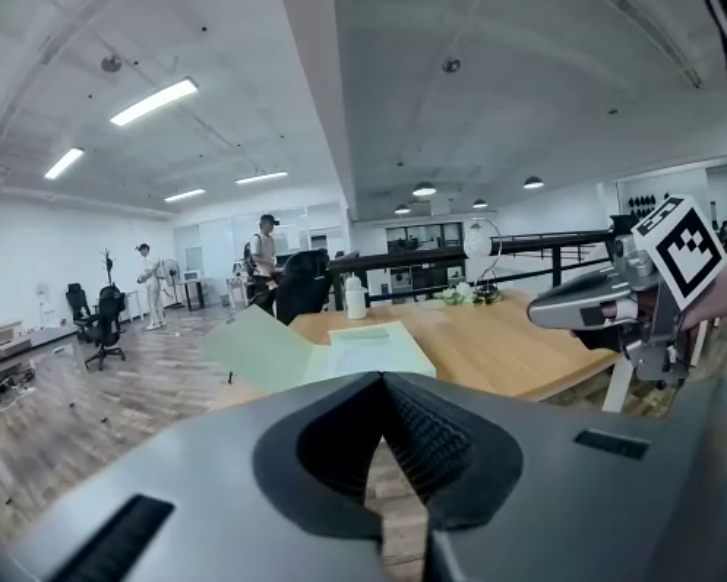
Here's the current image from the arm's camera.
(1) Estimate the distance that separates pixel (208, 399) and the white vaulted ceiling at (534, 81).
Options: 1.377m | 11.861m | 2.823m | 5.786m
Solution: 5.786m
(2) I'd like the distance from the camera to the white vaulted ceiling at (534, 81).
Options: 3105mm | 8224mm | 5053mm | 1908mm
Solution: 1908mm
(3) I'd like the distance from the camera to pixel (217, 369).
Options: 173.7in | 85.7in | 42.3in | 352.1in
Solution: 85.7in
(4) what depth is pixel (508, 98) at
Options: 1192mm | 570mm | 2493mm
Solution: 2493mm
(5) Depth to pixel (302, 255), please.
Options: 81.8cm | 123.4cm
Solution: 123.4cm
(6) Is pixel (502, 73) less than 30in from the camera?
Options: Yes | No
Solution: No
